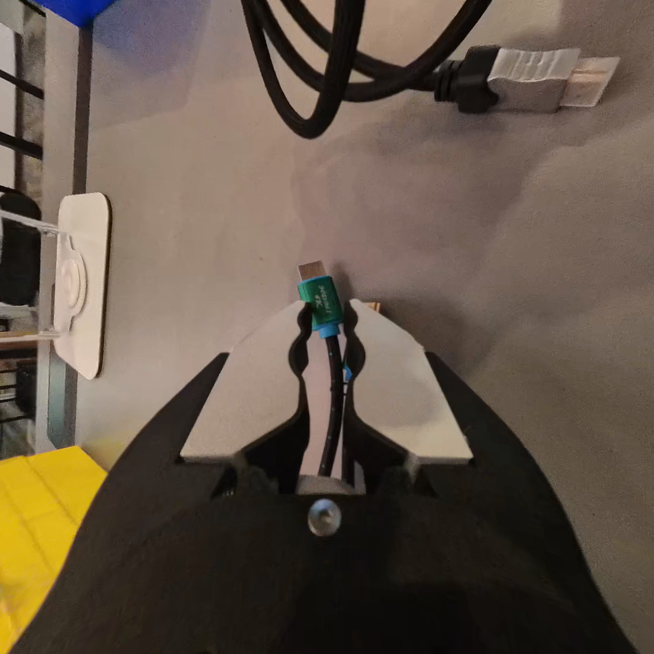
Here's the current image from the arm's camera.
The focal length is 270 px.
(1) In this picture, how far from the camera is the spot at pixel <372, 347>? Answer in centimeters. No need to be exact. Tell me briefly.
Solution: The depth of the spot at pixel <372, 347> is 10 cm.
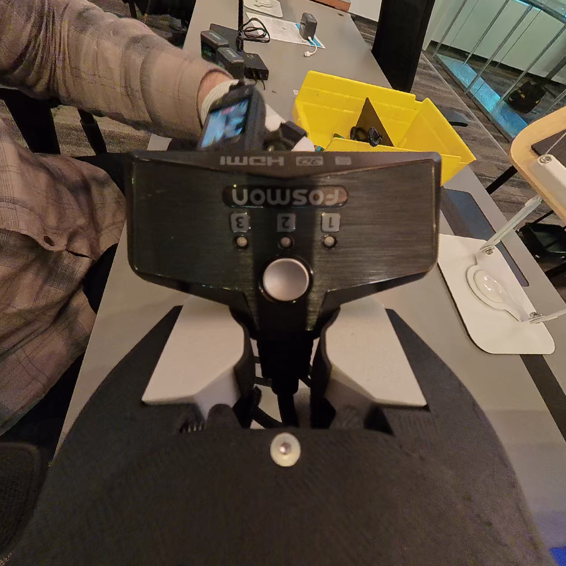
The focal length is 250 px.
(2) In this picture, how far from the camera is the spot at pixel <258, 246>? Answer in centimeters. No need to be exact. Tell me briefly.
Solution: The depth of the spot at pixel <258, 246> is 8 cm.
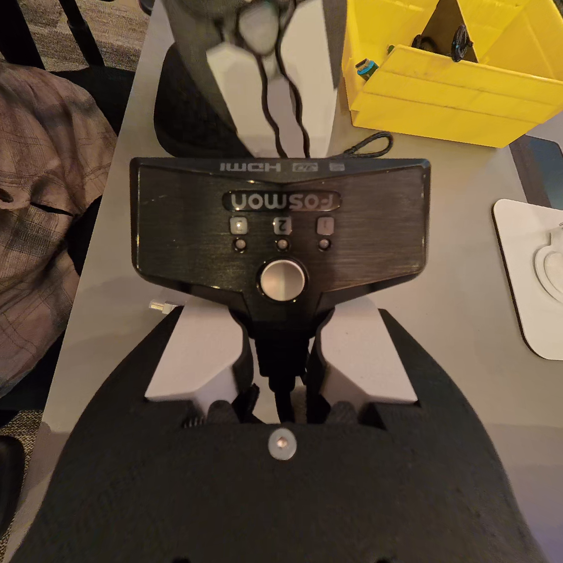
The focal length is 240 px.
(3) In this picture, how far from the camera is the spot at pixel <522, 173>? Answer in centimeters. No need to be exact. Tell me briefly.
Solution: The depth of the spot at pixel <522, 173> is 38 cm.
